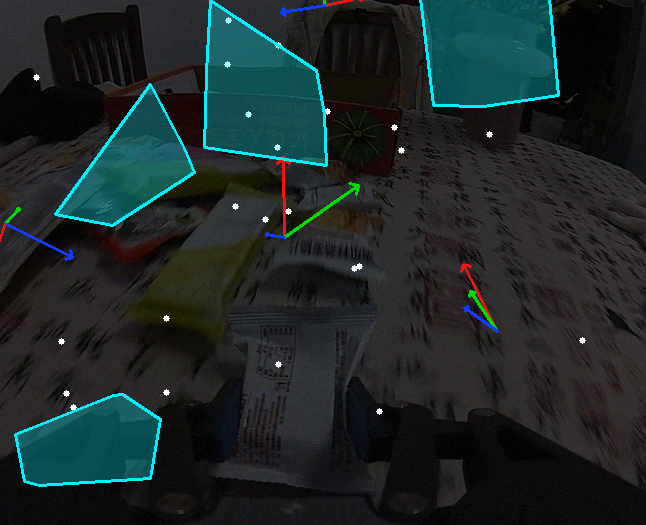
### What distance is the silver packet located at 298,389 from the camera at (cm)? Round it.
around 12 cm

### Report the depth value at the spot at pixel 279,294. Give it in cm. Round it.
around 22 cm

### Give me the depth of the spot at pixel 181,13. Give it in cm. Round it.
around 131 cm

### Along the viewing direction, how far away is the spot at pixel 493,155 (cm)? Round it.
around 48 cm

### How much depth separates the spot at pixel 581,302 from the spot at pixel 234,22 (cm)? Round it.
around 135 cm

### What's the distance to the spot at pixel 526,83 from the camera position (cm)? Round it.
around 46 cm

